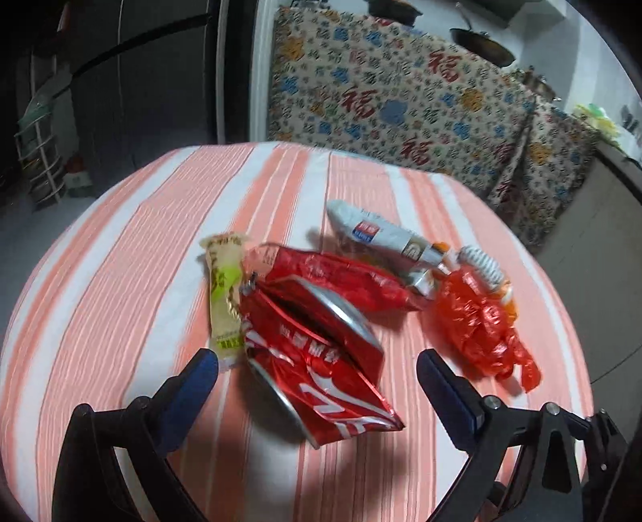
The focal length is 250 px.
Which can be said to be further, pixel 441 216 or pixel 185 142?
pixel 185 142

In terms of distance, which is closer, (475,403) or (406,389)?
(475,403)

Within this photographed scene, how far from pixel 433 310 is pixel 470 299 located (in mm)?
32

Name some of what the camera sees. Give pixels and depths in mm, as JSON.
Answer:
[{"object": "white crumpled wrapper", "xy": [381, 235], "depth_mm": 163}, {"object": "striped table", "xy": [120, 281], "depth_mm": 151}, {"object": "knotted red plastic bag", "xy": [482, 329], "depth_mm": 138}, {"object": "pale yellow-green snack packet", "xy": [225, 289], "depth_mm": 144}, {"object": "crushed red can", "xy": [317, 353], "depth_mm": 98}, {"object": "red foil wrapper", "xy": [341, 281], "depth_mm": 154}]

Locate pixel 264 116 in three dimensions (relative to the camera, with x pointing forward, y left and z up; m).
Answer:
(0.702, 0.184, 0.561)

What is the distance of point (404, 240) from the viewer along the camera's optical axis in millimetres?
156

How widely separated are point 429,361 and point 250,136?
2.857 feet

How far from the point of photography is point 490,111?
0.555 meters

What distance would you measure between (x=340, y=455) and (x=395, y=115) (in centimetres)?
88.8

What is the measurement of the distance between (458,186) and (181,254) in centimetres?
38.1

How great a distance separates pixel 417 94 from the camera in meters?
0.588

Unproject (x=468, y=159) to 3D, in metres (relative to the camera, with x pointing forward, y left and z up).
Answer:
(0.736, -0.579, 0.459)

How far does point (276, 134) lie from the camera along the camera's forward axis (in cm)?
76.7

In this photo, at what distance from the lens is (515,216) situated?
2.347 ft

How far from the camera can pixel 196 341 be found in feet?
0.453

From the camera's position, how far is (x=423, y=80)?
54.3cm

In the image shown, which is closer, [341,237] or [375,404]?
[375,404]

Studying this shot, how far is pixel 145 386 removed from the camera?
11.2cm
